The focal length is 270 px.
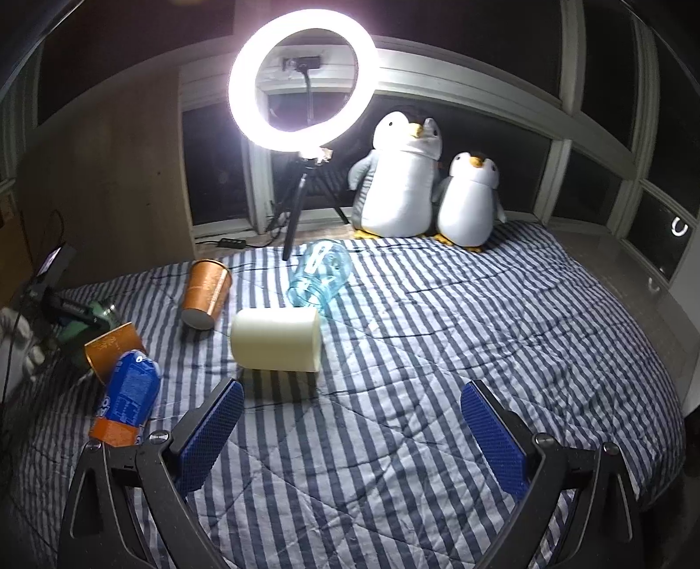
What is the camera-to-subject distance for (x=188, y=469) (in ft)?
0.190

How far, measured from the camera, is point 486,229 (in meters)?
0.507

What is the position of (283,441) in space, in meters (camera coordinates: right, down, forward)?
(-0.066, 0.154, 0.232)

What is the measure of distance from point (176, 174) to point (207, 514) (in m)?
0.509

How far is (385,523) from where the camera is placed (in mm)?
168

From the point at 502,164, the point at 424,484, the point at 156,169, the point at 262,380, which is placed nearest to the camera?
the point at 424,484

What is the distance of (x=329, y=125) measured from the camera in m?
0.409

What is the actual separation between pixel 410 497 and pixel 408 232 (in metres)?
0.477

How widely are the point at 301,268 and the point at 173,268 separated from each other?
28.1 cm

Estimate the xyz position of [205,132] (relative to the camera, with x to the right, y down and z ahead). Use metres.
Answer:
(-0.302, -0.328, 0.451)

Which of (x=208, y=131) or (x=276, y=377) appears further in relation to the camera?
(x=208, y=131)

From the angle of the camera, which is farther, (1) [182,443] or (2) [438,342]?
(2) [438,342]

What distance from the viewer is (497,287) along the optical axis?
432 millimetres

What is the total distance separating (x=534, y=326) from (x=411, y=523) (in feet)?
1.119

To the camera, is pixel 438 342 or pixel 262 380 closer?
pixel 262 380

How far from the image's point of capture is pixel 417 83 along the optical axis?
436 millimetres

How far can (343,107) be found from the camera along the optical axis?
40.8 centimetres

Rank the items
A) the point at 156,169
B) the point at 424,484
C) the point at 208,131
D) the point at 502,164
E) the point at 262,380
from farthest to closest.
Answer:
1. the point at 502,164
2. the point at 208,131
3. the point at 156,169
4. the point at 262,380
5. the point at 424,484

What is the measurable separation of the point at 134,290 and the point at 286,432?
1.329 feet

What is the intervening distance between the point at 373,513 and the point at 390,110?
0.632 m

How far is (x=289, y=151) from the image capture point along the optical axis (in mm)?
403

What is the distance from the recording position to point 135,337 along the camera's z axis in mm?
265

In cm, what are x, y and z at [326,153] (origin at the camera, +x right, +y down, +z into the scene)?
(-4.3, -24.9, 47.1)
